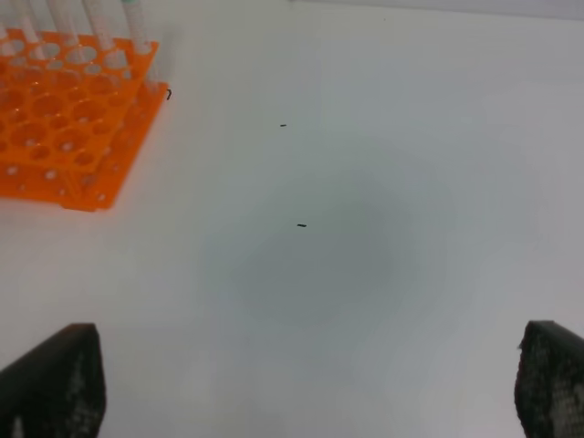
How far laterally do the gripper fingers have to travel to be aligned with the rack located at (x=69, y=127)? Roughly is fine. 19 cm to the left
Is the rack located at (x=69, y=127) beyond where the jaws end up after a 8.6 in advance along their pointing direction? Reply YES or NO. YES
